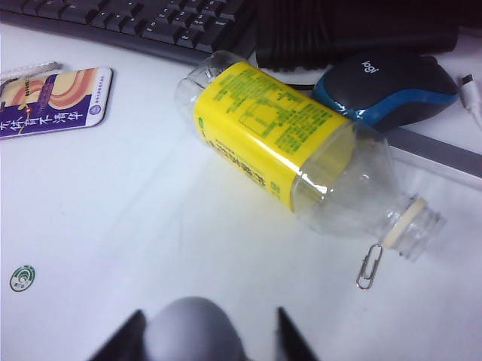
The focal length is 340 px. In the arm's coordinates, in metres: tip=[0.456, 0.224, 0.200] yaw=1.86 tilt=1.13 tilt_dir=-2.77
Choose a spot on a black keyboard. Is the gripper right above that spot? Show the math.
Black keyboard: pixel (183, 30)
Going straight down, the gripper lands at: (264, 357)
Offset right in the picture ≈ -0.063 m
Offset up in the picture ≈ 0.245 m
Picture right, in the arm's axes = (cos(yaw), sin(yaw)) = (cos(1.86), sin(1.86)) = (-0.285, 0.958)
Picture up, in the arm's axes = (-sin(yaw), cos(yaw)) = (-0.958, -0.285)
Move = offset right · picture right + offset up · picture up = -0.063 · (-0.285, 0.958) + 0.245 · (-0.958, -0.285) = (-0.217, -0.130) m
Goal = tip + move = (0.456, 0.224) + (-0.217, -0.130) = (0.239, 0.094) m
Distance to move = √((-0.217)² + (-0.130)²) = 0.253 m
Lined up (within 0.02 m)? 0.253 ≥ 0.02, so no
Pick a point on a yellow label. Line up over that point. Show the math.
Yellow label: pixel (263, 125)
Going straight down, the gripper lands at: (264, 357)
Offset right in the picture ≈ 0.009 m
Offset up in the picture ≈ 0.110 m
Picture right, in the arm's axes = (cos(yaw), sin(yaw)) = (cos(1.86), sin(1.86)) = (-0.285, 0.958)
Picture up, in the arm's axes = (-sin(yaw), cos(yaw)) = (-0.958, -0.285)
Move = offset right · picture right + offset up · picture up = 0.009 · (-0.285, 0.958) + 0.110 · (-0.958, -0.285) = (-0.108, -0.023) m
Goal = tip + move = (0.456, 0.224) + (-0.108, -0.023) = (0.348, 0.201) m
Distance to move = √((-0.108)² + (-0.023)²) = 0.110 m
Already lined up (within 0.02 m)? 0.110 ≥ 0.02, so no
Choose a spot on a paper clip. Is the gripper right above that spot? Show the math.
Paper clip: pixel (362, 278)
Going straight down, the gripper lands at: (264, 357)
Offset right in the picture ≈ 0.058 m
Offset up in the picture ≈ 0.041 m
Picture right, in the arm's axes = (cos(yaw), sin(yaw)) = (cos(1.86), sin(1.86)) = (-0.285, 0.958)
Picture up, in the arm's axes = (-sin(yaw), cos(yaw)) = (-0.958, -0.285)
Move = offset right · picture right + offset up · picture up = 0.058 · (-0.285, 0.958) + 0.041 · (-0.958, -0.285) = (-0.056, 0.044) m
Goal = tip + move = (0.456, 0.224) + (-0.056, 0.044) = (0.400, 0.268) m
Distance to move = √((-0.056)² + 0.044²) = 0.071 m
Lined up (within 0.02 m)? 0.071 ≥ 0.02, so no
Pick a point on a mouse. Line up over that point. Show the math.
Mouse: pixel (384, 88)
Going straight down, the gripper lands at: (264, 357)
Offset right in the picture ≈ 0.081 m
Offset up in the picture ≈ 0.141 m
Picture right, in the arm's axes = (cos(yaw), sin(yaw)) = (cos(1.86), sin(1.86)) = (-0.285, 0.958)
Picture up, in the arm's axes = (-sin(yaw), cos(yaw)) = (-0.958, -0.285)
Move = offset right · picture right + offset up · picture up = 0.081 · (-0.285, 0.958) + 0.141 · (-0.958, -0.285) = (-0.158, 0.037) m
Goal = tip + move = (0.456, 0.224) + (-0.158, 0.037) = (0.298, 0.261) m
Distance to move = √((-0.158)² + 0.037²) = 0.162 m
Already lined up (within 0.02 m)? 0.162 ≥ 0.02, so no
